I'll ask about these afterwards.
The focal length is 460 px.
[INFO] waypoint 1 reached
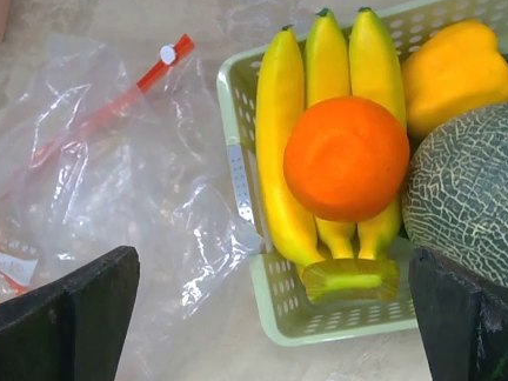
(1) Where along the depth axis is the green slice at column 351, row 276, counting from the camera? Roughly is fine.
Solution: 256 millimeters.
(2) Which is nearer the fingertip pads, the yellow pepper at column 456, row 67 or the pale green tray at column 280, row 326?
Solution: The pale green tray.
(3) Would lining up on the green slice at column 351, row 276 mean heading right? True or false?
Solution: True.
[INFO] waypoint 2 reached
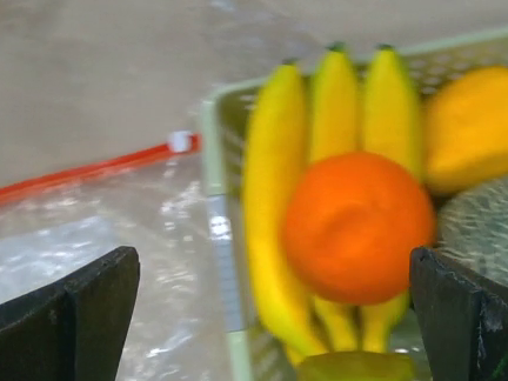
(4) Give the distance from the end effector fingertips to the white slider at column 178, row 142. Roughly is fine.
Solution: 203 millimeters.
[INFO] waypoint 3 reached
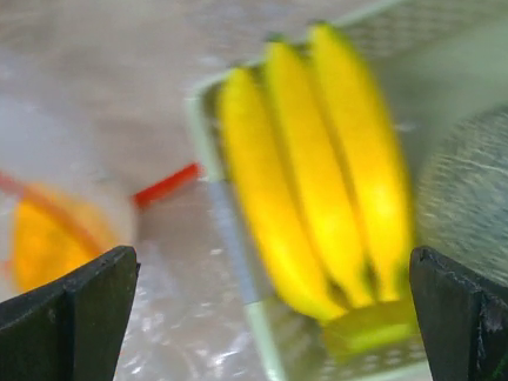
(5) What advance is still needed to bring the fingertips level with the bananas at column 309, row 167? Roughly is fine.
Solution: 106 millimeters.
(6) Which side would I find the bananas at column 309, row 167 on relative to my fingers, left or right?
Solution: Right.
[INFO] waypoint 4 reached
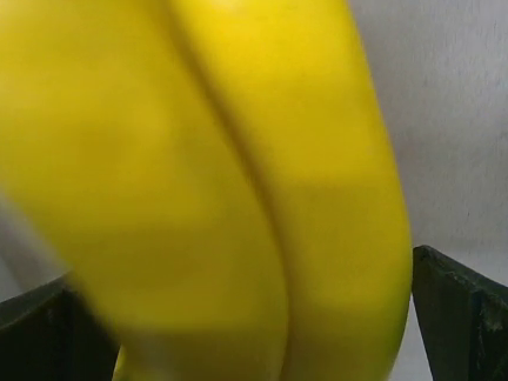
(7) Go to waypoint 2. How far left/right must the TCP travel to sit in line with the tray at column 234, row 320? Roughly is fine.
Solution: Left by 22 millimeters.
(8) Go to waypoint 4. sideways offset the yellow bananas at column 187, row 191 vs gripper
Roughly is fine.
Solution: Left by 17 millimeters.
